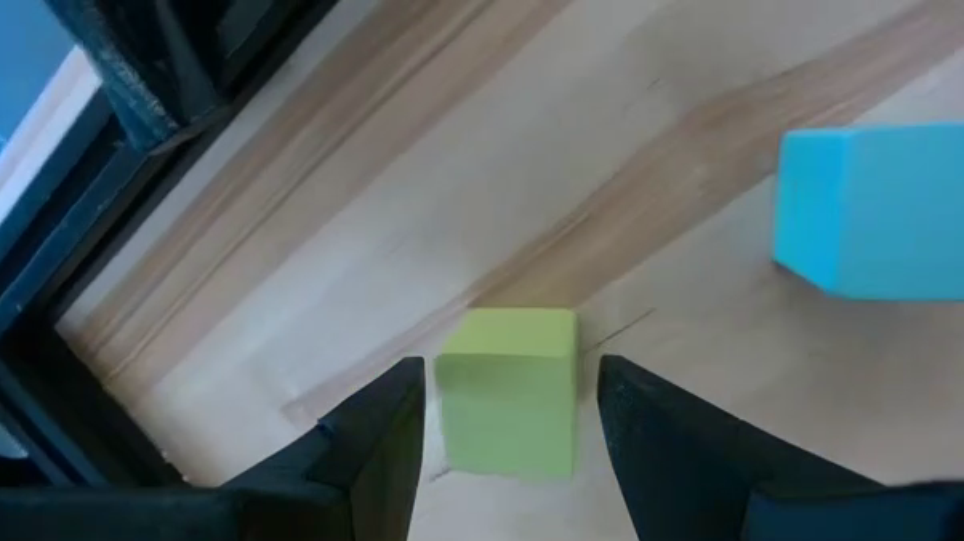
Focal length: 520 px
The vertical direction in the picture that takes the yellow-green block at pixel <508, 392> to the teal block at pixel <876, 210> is up.
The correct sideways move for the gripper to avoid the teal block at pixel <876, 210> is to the left.
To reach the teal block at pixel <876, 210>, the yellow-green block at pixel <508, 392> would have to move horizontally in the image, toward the right.
